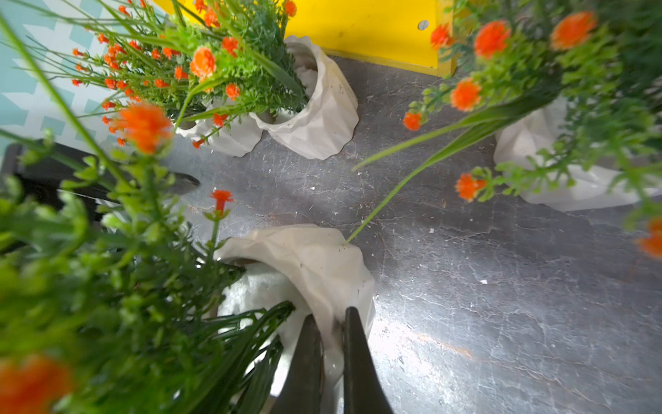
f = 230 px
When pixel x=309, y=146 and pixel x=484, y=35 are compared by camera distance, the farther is pixel x=309, y=146.
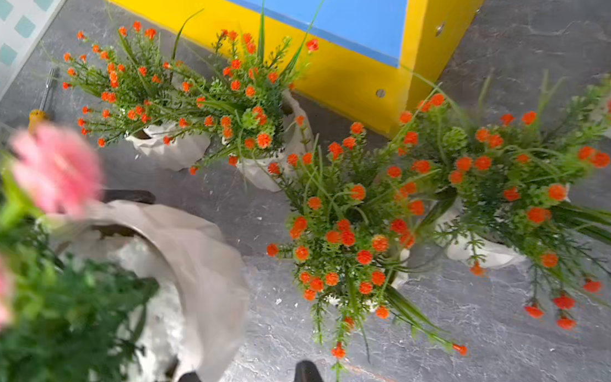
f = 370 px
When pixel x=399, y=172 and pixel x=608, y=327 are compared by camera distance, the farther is pixel x=608, y=327.
